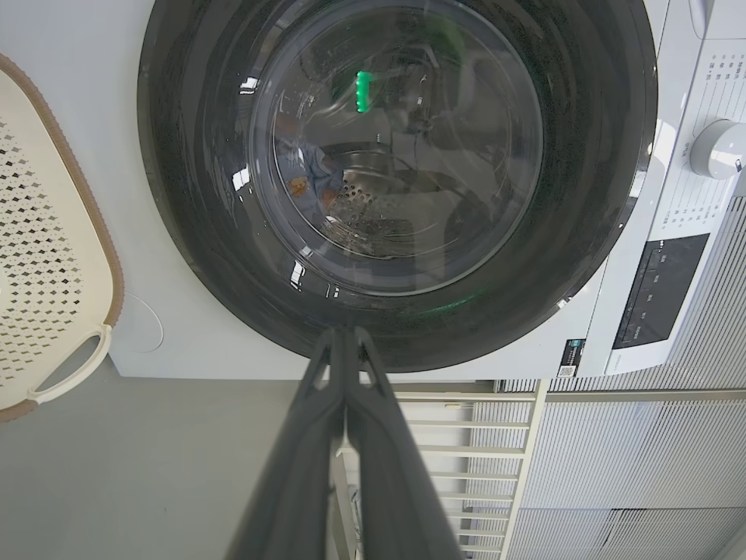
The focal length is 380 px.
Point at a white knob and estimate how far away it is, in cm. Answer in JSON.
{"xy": [726, 141], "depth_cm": 31.6}
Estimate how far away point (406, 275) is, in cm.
44.5
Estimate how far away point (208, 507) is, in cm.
86.1
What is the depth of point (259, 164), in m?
0.408
